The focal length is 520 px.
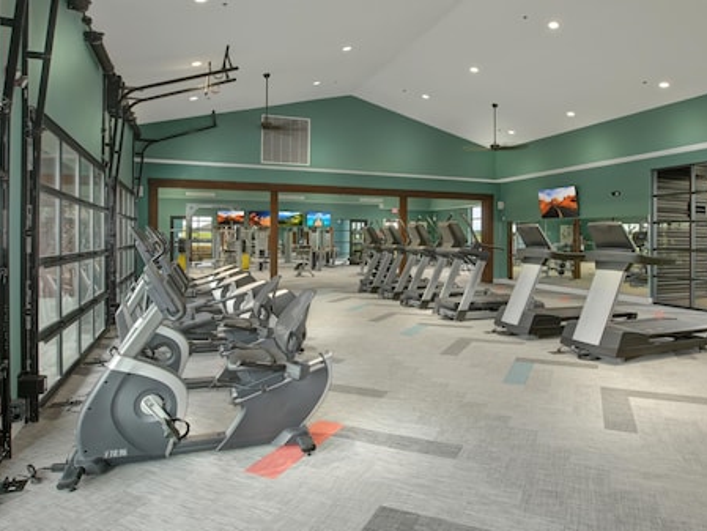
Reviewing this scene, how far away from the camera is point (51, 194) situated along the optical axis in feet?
13.6

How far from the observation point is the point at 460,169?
14109 millimetres

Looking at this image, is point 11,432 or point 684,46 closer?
point 11,432

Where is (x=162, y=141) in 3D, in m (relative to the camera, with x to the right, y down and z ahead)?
(-4.10, -2.69, 11.59)

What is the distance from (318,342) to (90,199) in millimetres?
2994

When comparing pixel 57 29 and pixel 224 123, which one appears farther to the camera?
pixel 224 123

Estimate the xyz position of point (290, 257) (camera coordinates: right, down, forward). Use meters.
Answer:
(-2.57, -0.33, 21.81)

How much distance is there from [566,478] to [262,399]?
5.50ft

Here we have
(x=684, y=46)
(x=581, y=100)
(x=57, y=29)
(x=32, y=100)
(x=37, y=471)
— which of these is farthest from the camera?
(x=581, y=100)

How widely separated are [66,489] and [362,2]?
22.0ft

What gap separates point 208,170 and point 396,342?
7.82 m

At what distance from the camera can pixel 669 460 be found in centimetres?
275

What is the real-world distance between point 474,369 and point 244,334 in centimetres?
240

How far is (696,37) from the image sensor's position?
685cm

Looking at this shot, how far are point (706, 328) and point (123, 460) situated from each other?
5.90 m

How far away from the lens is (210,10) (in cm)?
611

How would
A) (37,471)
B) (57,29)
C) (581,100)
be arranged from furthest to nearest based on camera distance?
1. (581,100)
2. (57,29)
3. (37,471)

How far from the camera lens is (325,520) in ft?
7.38

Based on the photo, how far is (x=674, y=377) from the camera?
14.7ft

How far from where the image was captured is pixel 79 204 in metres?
5.16

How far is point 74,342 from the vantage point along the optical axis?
5.17 metres

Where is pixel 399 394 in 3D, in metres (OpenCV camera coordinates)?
(0.36, 1.01, 4.06)

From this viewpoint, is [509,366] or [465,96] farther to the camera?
[465,96]
